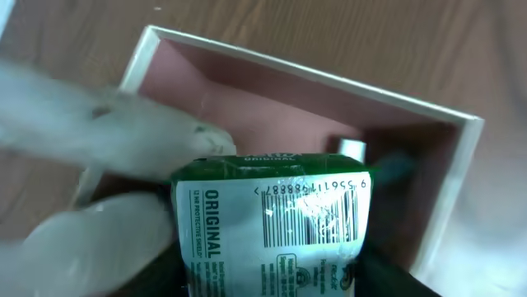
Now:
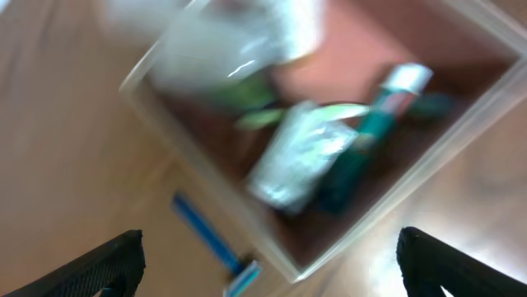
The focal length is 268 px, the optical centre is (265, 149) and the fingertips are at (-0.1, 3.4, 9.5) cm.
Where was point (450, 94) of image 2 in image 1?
[403, 153]
